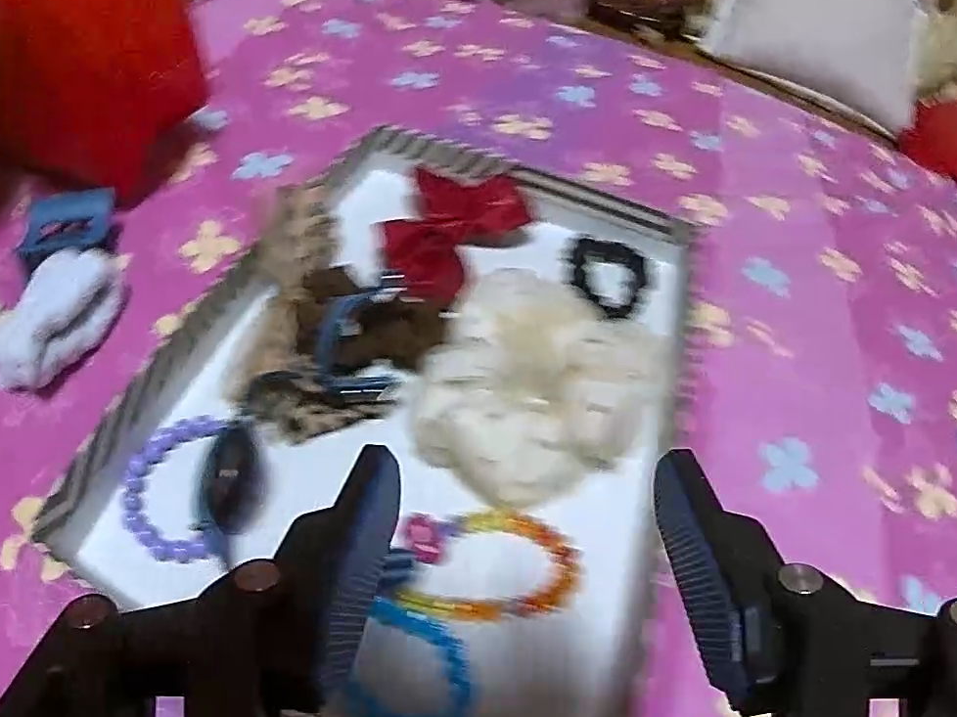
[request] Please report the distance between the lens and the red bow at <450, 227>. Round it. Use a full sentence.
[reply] Judging by eye, the red bow at <450, 227> is 14 in from the camera.
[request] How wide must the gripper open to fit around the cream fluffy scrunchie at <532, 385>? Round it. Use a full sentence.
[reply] The width across the cream fluffy scrunchie at <532, 385> works out to 4 in.
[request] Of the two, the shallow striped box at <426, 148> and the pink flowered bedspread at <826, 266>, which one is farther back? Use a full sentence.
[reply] From the camera's viewpoint, the farther of the shallow striped box at <426, 148> and the pink flowered bedspread at <826, 266> is the pink flowered bedspread.
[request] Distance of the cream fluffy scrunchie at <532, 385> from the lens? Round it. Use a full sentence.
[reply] The z-distance from the camera to the cream fluffy scrunchie at <532, 385> is 10 in.
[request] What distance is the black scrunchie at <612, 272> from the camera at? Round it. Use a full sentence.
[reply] From the viewpoint of this photo, the black scrunchie at <612, 272> is 15 in away.
